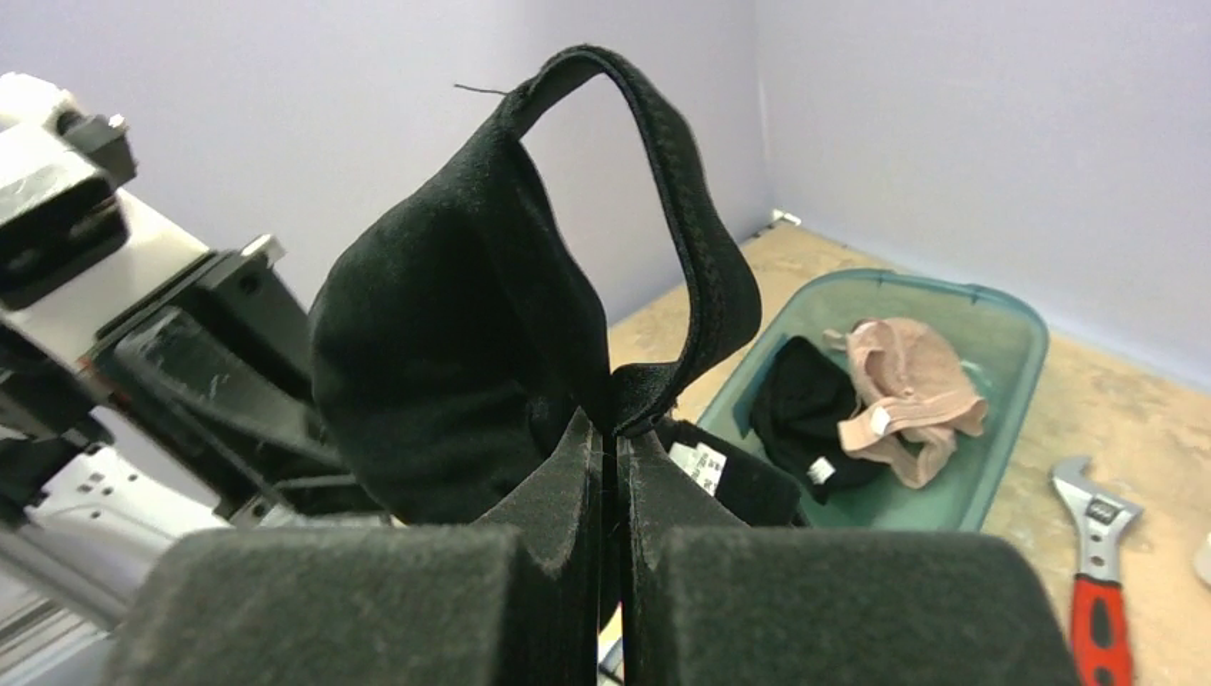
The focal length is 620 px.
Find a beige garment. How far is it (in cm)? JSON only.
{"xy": [901, 378], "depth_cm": 60.8}
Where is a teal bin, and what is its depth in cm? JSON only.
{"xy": [1000, 336], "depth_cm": 62.1}
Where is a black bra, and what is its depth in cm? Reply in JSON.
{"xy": [459, 359], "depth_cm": 13.7}
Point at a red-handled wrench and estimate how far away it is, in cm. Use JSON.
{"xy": [1091, 565], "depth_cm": 48.1}
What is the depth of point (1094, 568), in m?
0.48
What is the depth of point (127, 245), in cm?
20.7
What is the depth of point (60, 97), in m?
0.18
